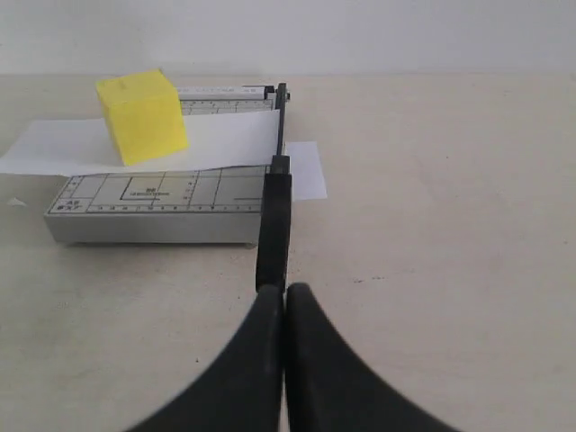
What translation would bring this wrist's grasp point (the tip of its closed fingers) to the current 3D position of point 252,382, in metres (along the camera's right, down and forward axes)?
(-0.005, -0.002, -0.048)

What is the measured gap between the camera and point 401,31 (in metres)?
0.61

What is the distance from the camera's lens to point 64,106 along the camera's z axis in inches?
23.33

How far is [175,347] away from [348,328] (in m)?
0.12

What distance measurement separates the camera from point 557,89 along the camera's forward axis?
1.916 ft

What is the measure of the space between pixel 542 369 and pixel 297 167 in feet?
0.90

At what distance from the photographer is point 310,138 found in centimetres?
51.1

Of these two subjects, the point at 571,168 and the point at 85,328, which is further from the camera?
the point at 571,168

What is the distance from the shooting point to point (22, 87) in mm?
651

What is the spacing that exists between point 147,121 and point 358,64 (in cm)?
35.9

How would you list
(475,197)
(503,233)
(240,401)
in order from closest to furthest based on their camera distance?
(240,401), (503,233), (475,197)

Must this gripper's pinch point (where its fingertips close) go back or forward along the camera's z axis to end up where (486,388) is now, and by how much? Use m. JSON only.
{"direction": "forward", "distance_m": 0.152}

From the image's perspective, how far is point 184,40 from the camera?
63.5cm

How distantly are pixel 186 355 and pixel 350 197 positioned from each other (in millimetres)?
207

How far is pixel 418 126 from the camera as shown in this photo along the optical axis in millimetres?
523

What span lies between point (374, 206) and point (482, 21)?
13.86 inches

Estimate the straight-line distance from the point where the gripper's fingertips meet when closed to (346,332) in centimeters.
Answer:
20.0

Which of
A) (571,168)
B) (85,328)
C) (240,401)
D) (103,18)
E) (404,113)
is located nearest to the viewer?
(240,401)

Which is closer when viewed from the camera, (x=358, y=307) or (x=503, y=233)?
(x=358, y=307)

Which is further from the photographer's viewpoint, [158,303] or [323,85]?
[323,85]

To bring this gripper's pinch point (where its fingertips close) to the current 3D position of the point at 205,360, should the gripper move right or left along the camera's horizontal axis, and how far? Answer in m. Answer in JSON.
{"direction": "left", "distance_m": 0.053}

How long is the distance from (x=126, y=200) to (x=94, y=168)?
2.47 inches

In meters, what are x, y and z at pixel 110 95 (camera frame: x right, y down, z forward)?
(-0.154, -0.088, 0.388)

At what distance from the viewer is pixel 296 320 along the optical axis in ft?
0.31

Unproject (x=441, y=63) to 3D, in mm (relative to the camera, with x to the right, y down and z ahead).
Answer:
(219, -190, 634)

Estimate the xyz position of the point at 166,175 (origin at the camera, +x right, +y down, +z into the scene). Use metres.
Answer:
(-0.107, -0.020, 0.395)

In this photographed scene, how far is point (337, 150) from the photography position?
0.49 metres
